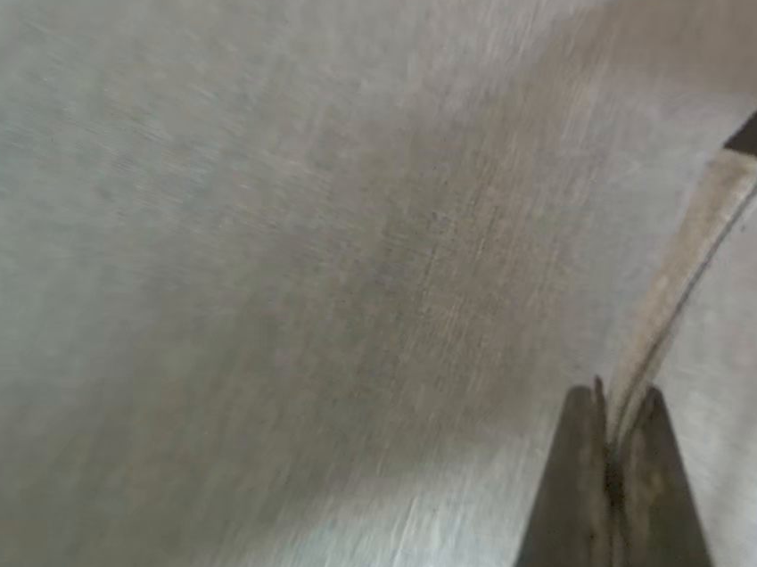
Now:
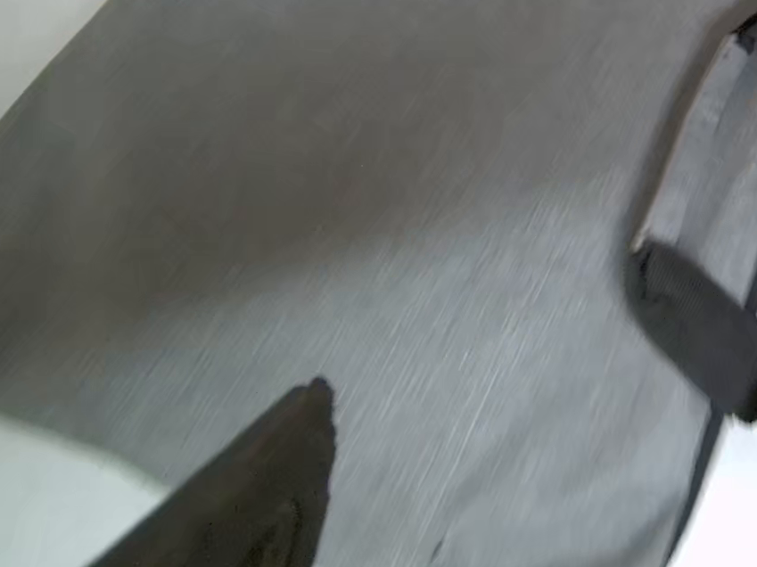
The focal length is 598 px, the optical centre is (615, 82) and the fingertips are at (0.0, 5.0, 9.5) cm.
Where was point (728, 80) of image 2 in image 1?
[734, 230]
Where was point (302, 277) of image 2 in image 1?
out of view
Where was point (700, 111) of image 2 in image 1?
[695, 298]
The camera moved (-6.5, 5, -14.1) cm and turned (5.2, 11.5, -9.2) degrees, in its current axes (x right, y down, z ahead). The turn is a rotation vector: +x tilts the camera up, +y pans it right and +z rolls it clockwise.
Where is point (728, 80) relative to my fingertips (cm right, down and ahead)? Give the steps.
Same point in image 1: (734, 230)
Lens distortion: small
Corrected for the turn = (734, 230) rotated by (-5.2, -11.5, 9.2) degrees = (585, 294)
Parallax in y = 294 - 80 = 214 px
Pixels from centre = 294 - 82 = 212 px
Depth = (focal length * move down - pixels from centre * move ahead) / parallax = (598 * 5 - 212 * (-14.1)) / 214 = (2990 - (-2989.2)) / 214 = 5979.2 / 214 = 27.9 cm
Right of the camera = (x - centre x) * depth / focal length = (728 - 615) * 27.9 / 598 = 5.3 cm
Down from the camera = (y - centre y) * depth / focal length = (80 - 82) * 27.9 / 598 = -0.1 cm
From the fingertips = (right, down, depth) - fingertips = (5.3, -0.1, 27.9) - (0.0, 5.0, 9.5) = (5.3, -5.1, 18.4) cm
Would the fingertips close on that exact spot? no
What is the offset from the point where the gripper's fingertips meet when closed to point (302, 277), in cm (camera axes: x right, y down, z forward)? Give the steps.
Same point in image 1: out of view, so can't triangulate
Estimated depth ~ 23.1 cm
Right of the camera ~ -12.1 cm
Down from the camera ~ 7.1 cm
From the fingertips = (right, down, depth) - fingertips = (-12.1, 7.1, 23.1) - (0.0, 5.0, 9.5) = (-12.1, 2.1, 13.6) cm
Would the fingertips close on that exact spot? no
